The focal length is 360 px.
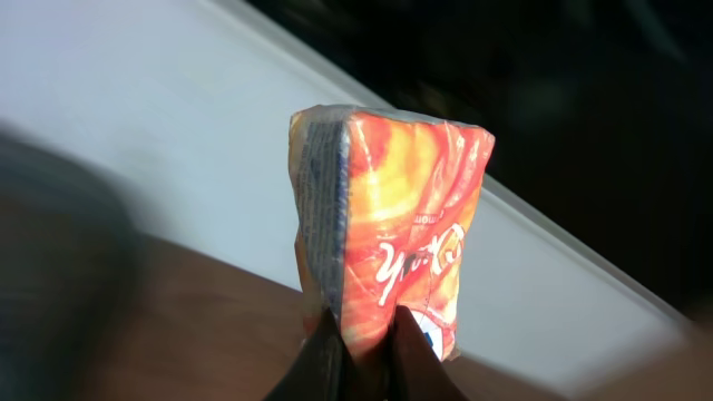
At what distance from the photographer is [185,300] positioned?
0.53 m

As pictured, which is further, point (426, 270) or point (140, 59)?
point (140, 59)

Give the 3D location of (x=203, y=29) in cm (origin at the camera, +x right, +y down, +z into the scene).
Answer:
(-18.1, -19.9, 41.6)

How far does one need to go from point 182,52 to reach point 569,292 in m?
0.81

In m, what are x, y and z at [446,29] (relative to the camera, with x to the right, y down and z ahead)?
(0.124, -0.245, 0.514)

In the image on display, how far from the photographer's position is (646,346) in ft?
2.97

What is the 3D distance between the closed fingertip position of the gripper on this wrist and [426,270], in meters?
0.02

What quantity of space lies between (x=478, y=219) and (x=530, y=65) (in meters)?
0.26

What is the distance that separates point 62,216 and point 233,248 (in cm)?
23.7

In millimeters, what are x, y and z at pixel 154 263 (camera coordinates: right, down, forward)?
(-307, 94, 539)

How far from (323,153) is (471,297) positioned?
73.3 cm

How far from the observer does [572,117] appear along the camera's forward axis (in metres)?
0.62

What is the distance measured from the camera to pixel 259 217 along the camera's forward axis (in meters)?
0.58

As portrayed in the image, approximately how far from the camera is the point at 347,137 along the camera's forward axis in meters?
0.07

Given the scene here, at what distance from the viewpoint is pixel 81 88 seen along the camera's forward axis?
0.44m

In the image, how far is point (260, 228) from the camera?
1.939ft

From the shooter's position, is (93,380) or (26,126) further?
(26,126)

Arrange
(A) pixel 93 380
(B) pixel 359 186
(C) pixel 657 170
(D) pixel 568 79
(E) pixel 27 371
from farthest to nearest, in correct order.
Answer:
(C) pixel 657 170 → (D) pixel 568 79 → (A) pixel 93 380 → (E) pixel 27 371 → (B) pixel 359 186

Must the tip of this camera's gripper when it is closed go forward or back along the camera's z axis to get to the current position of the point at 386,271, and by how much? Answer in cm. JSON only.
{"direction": "back", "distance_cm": 2.0}

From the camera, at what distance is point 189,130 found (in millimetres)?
486

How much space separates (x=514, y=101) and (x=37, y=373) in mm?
716

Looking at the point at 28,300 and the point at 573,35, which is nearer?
the point at 28,300

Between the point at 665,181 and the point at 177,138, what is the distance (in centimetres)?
89.7

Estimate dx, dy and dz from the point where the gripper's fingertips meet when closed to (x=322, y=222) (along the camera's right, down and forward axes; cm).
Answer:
(-0.7, -2.9, -2.0)

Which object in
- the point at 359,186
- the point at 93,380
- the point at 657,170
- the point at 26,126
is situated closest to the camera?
the point at 359,186

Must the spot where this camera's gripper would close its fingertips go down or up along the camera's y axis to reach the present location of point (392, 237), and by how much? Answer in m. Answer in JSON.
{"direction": "up", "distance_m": 0.026}

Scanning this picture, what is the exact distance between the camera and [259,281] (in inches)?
25.23
